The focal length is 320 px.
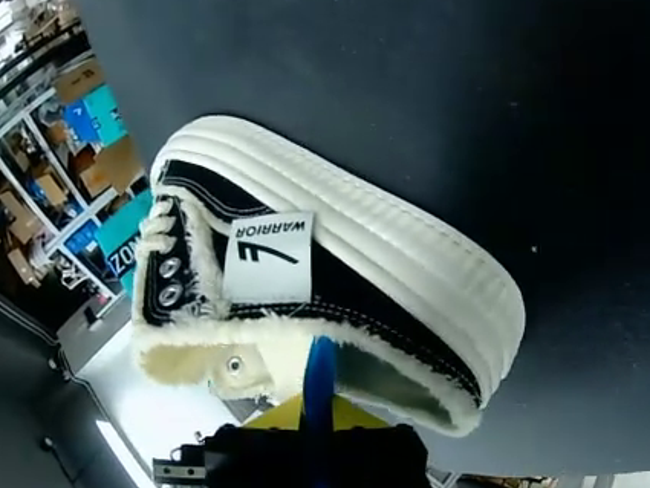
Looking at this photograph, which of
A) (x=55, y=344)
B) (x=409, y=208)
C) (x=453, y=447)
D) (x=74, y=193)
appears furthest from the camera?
(x=55, y=344)

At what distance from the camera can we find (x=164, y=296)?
0.121 meters

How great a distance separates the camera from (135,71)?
9.39 inches

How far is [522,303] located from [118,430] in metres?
4.119

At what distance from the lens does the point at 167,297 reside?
0.120 metres

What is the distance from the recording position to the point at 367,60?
0.298ft

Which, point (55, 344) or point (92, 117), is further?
point (55, 344)

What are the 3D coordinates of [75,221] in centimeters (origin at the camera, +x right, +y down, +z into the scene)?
(-212.3, -24.5, 214.7)

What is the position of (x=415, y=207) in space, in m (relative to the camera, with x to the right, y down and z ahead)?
(0.033, -0.014, 0.116)

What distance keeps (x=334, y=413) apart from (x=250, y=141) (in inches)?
5.13

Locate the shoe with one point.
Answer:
[337, 262]

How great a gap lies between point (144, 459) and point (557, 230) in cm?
402.1

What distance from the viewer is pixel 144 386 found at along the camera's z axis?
9.864 feet

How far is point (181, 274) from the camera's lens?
128 mm

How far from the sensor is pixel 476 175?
0.299 ft

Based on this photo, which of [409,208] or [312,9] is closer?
[312,9]

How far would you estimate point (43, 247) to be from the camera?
1977 millimetres

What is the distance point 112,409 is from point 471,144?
4.170 metres
